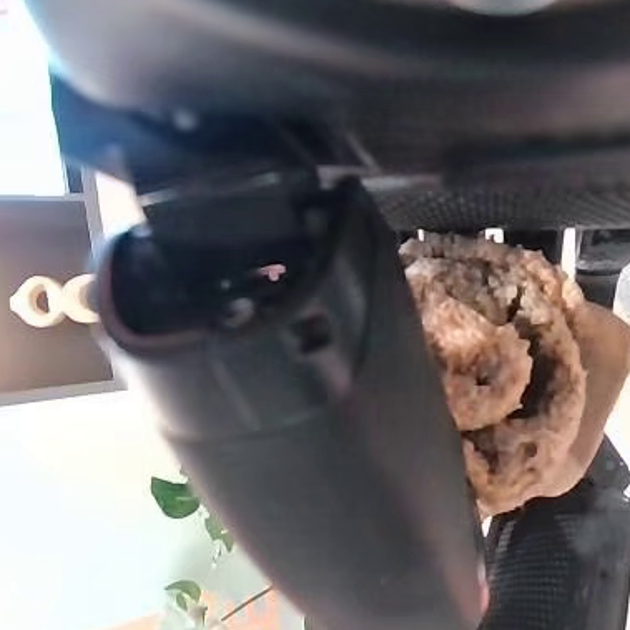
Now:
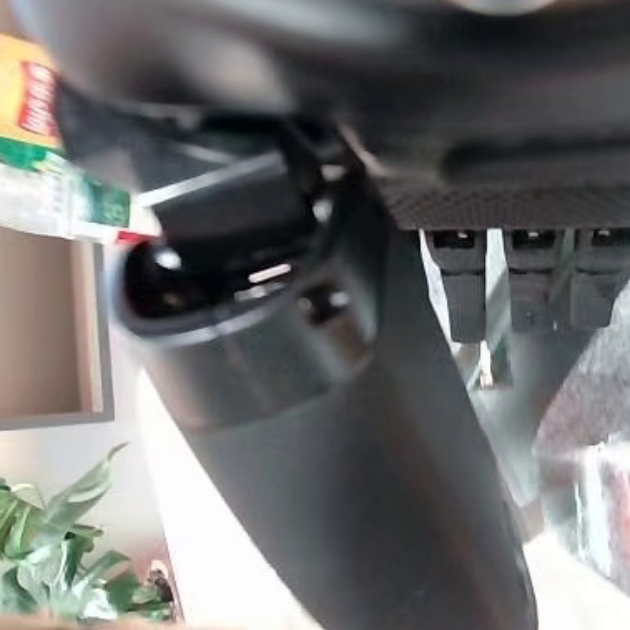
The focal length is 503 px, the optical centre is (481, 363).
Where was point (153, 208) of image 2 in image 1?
on the gripper
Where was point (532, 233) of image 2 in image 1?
on the gripper
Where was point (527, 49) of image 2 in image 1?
on the gripper
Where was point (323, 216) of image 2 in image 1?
on the gripper
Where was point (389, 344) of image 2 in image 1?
on the gripper
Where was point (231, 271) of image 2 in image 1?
on the gripper
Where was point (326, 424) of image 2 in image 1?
on the gripper
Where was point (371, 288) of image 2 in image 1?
on the gripper
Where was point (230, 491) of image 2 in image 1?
on the gripper
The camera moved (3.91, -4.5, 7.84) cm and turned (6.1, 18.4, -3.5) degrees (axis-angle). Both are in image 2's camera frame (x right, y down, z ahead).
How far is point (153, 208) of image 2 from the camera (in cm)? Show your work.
In image 1: it moves with the camera, so can't triangulate
Depth ≈ 5.6 cm
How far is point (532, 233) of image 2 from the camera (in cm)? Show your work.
In image 1: it moves with the camera, so can't triangulate
Depth ≈ 10.2 cm
